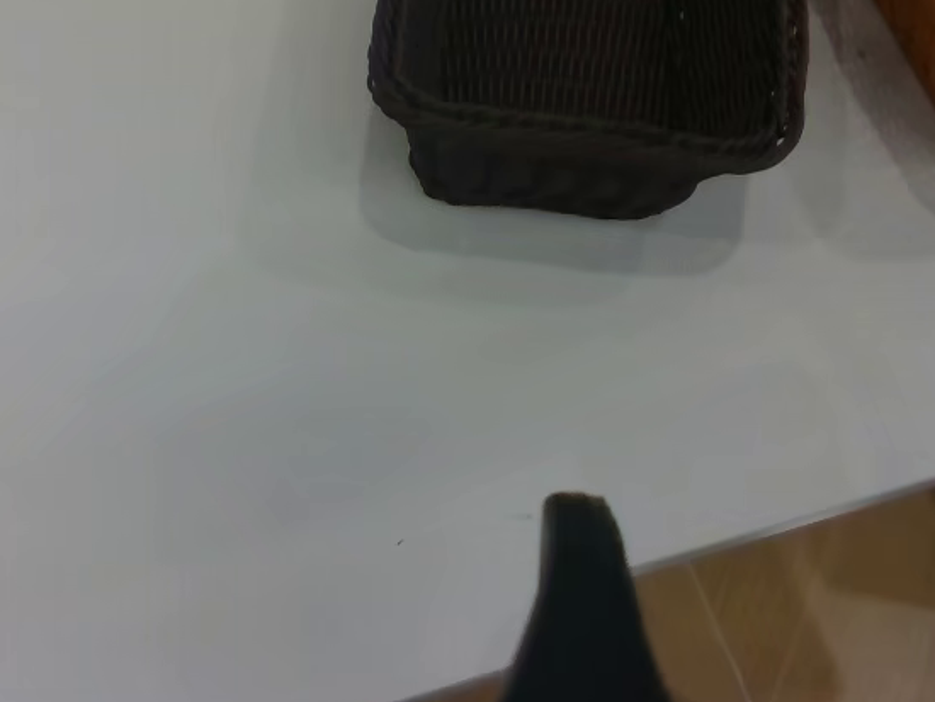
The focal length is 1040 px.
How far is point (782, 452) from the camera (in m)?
0.50
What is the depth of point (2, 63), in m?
0.61
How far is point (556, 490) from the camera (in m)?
0.49
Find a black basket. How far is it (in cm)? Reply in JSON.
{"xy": [595, 58], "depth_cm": 58.9}
